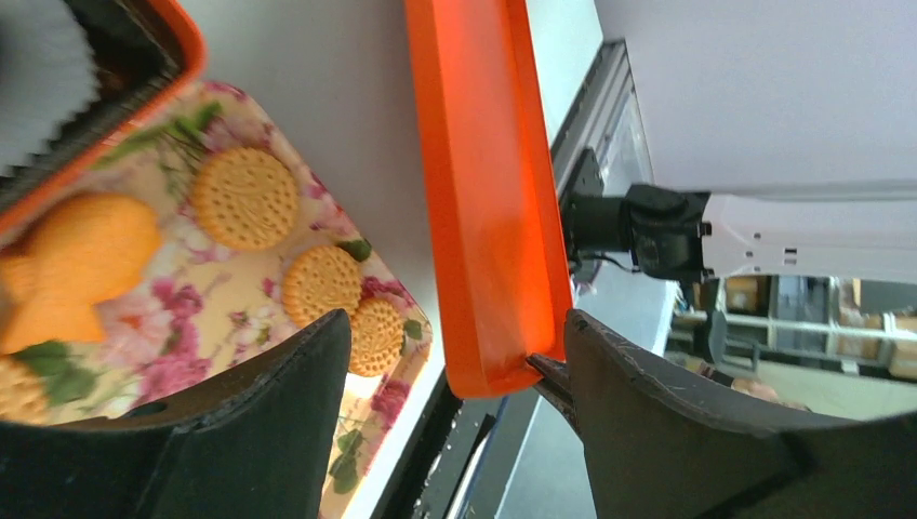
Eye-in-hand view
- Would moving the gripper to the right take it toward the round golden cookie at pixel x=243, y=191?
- No.
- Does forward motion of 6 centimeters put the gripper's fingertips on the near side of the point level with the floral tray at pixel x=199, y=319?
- No.
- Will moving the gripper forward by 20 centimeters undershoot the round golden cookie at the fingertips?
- No.
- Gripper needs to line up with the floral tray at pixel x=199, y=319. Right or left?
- Left.
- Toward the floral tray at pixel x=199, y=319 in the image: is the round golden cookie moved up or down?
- Down.
